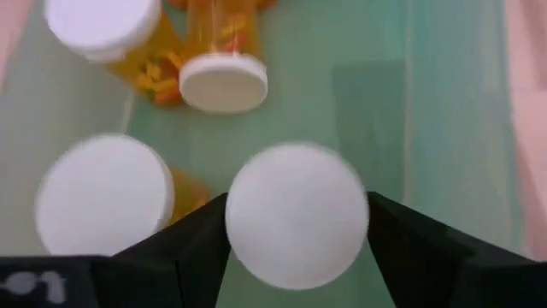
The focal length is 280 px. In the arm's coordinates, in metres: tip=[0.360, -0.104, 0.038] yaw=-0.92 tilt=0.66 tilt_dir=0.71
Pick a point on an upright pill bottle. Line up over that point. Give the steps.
Upright pill bottle: at (297, 213)
Spot straight below the gripper: (301, 205)
Error right in the picture ~ -0.002 m
Error up in the picture ~ -0.006 m
Picture right, in the arm's axes = (cos(yaw), sin(yaw)) = (cos(-0.92), sin(-0.92)) = (0.606, -0.796)
Picture up, in the arm's axes = (-sin(yaw), cos(yaw)) = (0.796, 0.606)
Move = error right * picture right + error up * picture up = -0.002 * (0.606, -0.796) + (-0.006) * (0.796, 0.606) = (-0.006, -0.002) m
Goal = tip + move = (0.360, -0.104) + (-0.006, -0.002) = (0.354, -0.106) m
Distance to move = sqrt((-0.006)**2 + (-0.002)**2) = 0.006 m
Lined up to begin with (within 0.02 m)? 0.006 < 0.02, so yes
